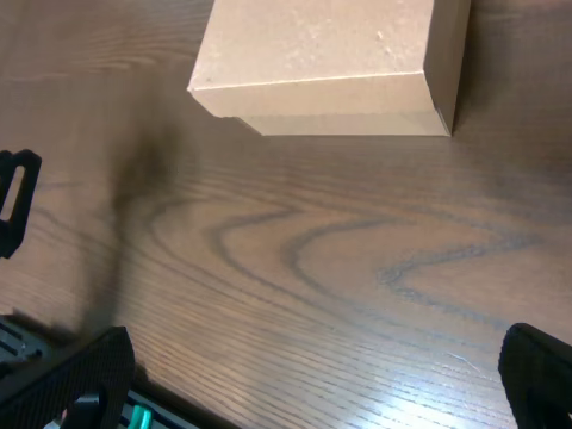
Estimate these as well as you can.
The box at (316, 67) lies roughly 0.211 m from the fingertips.
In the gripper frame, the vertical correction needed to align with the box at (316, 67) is 0.052 m up.
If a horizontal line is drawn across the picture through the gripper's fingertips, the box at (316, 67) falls above it.
